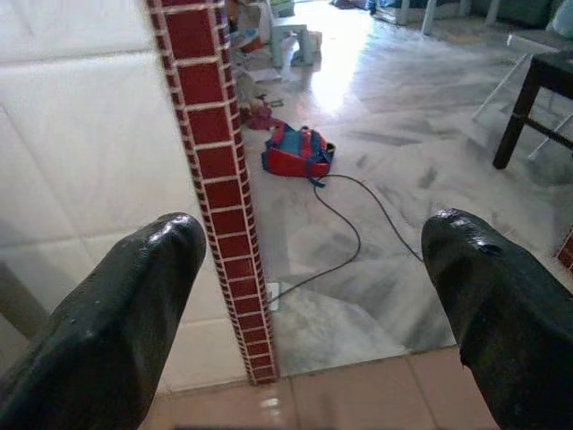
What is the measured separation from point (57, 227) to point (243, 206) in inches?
9.57

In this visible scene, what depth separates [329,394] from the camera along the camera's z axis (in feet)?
2.63

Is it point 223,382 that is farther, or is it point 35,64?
point 223,382

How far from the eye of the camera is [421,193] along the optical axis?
50.12 inches

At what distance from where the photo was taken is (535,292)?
0.206 ft

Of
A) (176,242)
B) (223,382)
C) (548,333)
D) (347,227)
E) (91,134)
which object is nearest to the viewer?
(548,333)

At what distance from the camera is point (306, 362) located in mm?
850

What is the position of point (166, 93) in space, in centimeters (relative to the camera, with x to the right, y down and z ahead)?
(-13.0, -12.8, 38.9)

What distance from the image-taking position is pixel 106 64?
14.26 inches

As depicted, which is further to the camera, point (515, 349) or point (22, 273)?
point (22, 273)

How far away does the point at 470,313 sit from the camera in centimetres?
7.6

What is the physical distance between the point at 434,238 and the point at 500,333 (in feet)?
0.11

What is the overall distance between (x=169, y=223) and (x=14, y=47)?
376mm

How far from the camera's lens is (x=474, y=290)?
0.247 ft

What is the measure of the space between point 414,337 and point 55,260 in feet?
2.51

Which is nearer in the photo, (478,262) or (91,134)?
(478,262)

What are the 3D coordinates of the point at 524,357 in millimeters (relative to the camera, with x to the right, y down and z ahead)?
(39, 24, 61)

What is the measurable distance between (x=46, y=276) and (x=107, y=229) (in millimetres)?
134

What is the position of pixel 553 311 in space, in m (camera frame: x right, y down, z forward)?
(0.043, 0.016, 0.059)

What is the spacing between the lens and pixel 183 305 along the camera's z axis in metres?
0.09

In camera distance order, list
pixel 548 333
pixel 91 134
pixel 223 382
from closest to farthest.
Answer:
pixel 548 333, pixel 91 134, pixel 223 382

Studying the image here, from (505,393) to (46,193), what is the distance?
0.51 m

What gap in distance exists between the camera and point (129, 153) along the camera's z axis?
0.42 meters
